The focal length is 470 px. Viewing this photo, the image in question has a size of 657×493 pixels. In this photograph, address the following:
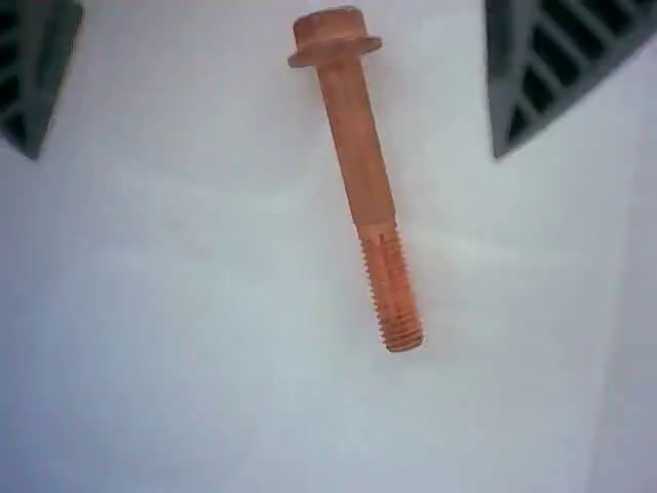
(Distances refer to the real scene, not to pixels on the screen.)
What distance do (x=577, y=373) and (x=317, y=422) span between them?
0.126m

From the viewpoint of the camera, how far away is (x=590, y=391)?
0.733 ft

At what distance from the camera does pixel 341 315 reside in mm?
225

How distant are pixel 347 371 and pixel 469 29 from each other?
17.3 centimetres

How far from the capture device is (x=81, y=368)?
22.7 centimetres

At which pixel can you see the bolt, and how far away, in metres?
(359, 185), 0.200 metres

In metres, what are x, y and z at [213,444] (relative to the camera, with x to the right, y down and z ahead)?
(-0.050, 0.098, 0.226)

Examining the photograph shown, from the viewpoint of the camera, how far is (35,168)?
0.227 m

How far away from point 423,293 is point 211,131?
0.420 feet

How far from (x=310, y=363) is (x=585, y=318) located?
0.133 m

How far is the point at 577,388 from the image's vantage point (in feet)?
0.733

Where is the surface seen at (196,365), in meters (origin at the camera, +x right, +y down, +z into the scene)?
(-0.058, 0.060, 0.227)

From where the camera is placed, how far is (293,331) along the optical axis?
0.741 ft

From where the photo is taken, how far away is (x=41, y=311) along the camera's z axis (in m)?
0.227

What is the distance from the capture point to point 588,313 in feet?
0.732
